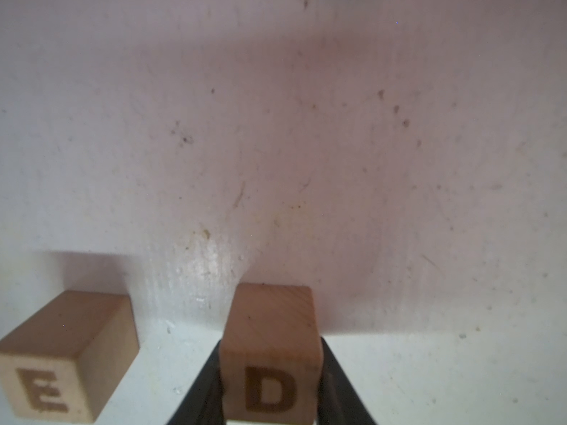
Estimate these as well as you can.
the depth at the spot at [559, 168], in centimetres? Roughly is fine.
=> 8 centimetres
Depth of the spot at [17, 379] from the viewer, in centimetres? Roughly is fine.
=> 8 centimetres
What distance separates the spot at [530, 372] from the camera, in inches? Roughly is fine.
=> 4 inches
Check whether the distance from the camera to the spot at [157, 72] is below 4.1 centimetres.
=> No
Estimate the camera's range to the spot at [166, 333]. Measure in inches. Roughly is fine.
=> 4 inches
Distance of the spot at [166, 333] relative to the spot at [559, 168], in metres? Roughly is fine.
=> 0.16 metres
